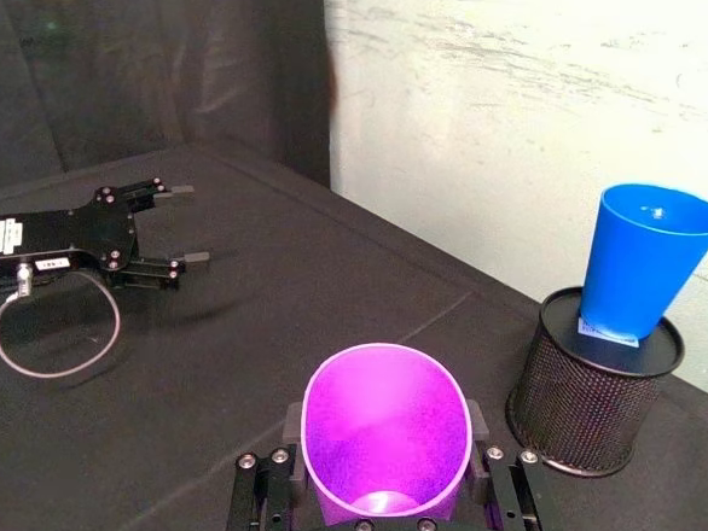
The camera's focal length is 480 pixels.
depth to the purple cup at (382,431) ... 17.3 cm.
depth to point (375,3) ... 85.8 cm.
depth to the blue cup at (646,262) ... 25.7 cm.
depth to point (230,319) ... 44.8 cm.
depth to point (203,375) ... 38.9 cm.
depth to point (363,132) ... 101.5 cm.
